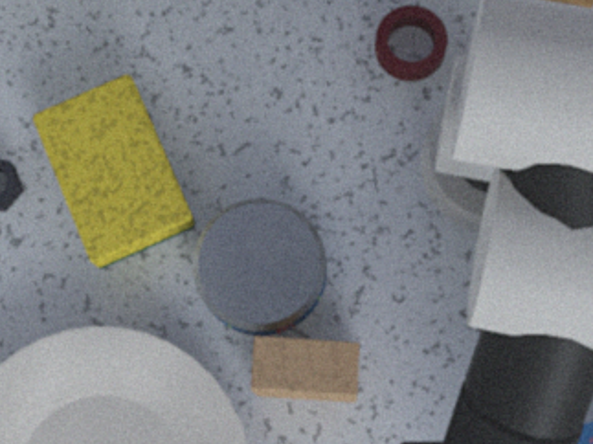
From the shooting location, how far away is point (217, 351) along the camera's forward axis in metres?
0.819

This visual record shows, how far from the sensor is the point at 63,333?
0.801 metres

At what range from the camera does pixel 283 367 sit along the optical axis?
2.444ft

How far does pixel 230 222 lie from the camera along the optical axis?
2.624ft

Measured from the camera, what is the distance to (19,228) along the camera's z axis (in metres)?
0.840

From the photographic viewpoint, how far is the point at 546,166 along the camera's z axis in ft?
1.617
